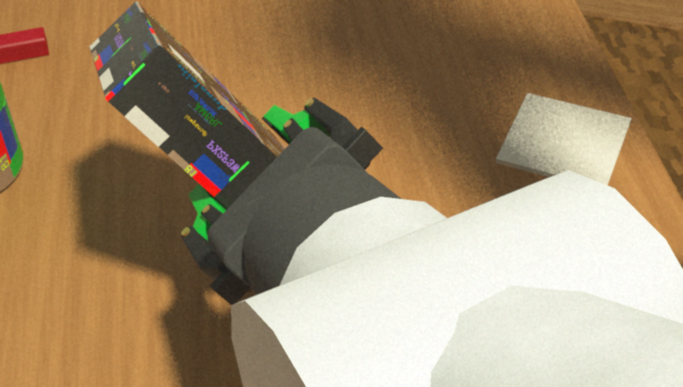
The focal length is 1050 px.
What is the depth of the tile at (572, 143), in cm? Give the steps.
Physical size ≈ 7.3 cm
Endpoints: (511, 128), (618, 154)
Size in the image = √((618 - 511)² + (154 - 128)²) = 110 px
Distance from the camera = focal length · physical size / size in the image = 1050 · 7.3 / 110 = 69.7 cm
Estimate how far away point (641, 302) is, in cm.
29.9
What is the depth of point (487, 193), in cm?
67.8
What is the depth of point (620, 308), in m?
0.27
